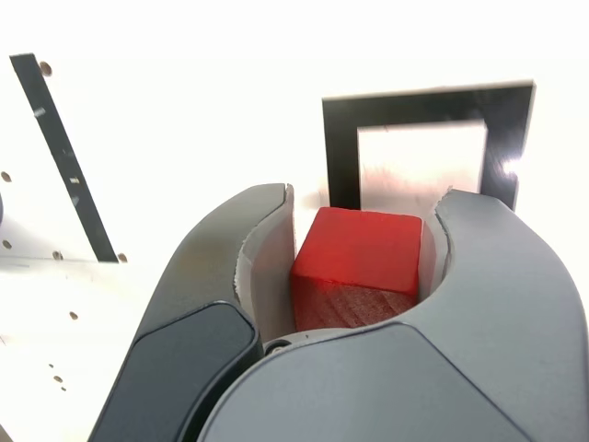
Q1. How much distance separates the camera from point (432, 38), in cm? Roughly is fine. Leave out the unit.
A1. 16

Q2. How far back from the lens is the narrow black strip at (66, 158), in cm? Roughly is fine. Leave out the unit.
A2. 24

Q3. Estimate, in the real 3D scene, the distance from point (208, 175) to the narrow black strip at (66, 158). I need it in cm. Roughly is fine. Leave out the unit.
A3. 11

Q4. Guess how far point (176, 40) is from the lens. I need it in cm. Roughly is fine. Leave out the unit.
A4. 19

